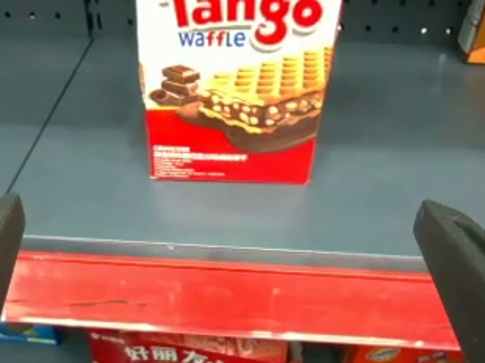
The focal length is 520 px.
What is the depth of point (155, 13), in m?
0.238
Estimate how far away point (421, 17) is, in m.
0.445
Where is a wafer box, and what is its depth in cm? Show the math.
Pixel: (235, 55)
Opposite edges: (140, 65), (332, 65)
Span in the image = 332 − 140 = 192 px
True span ≈ 9.5 cm
Distance = focal length × true span / span in the image = 520 × 9.5 / 192 = 25.7 cm
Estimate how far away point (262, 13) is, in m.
0.237
